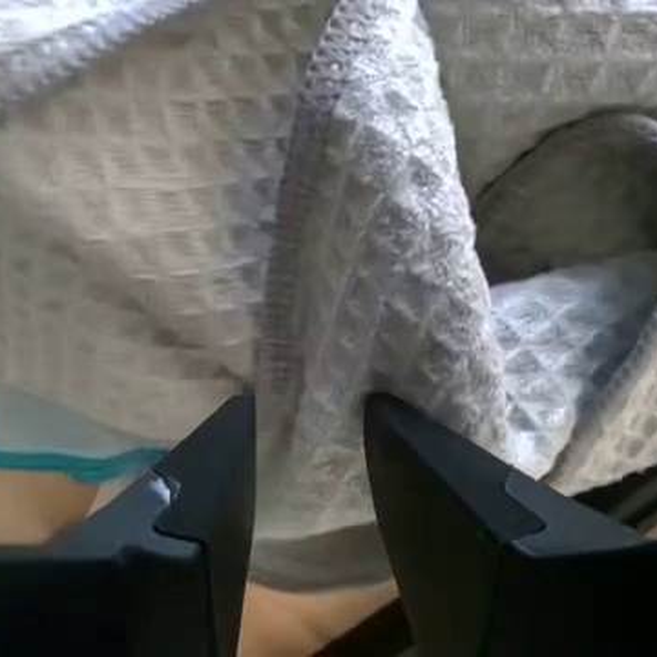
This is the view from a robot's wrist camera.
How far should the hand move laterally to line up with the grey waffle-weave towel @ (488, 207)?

3 cm to the right.

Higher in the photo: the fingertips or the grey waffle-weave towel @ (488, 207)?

The grey waffle-weave towel @ (488, 207).

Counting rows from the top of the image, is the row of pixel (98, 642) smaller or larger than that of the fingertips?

Larger.

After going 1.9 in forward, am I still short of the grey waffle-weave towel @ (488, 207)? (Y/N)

N.

